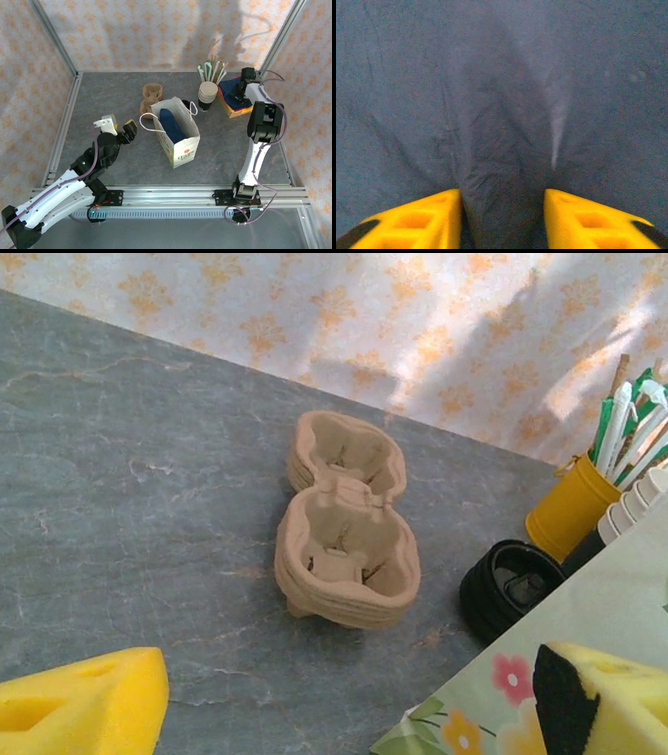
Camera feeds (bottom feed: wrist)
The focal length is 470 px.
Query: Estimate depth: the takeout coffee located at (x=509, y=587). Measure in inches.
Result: 16.4 inches
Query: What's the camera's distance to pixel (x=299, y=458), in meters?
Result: 0.396 meters
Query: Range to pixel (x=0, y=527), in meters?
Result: 0.330 meters
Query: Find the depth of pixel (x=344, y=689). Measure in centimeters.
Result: 34.4 centimeters
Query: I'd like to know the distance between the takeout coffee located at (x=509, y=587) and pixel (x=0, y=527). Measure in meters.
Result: 0.403 meters
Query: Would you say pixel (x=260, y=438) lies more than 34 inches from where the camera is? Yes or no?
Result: no
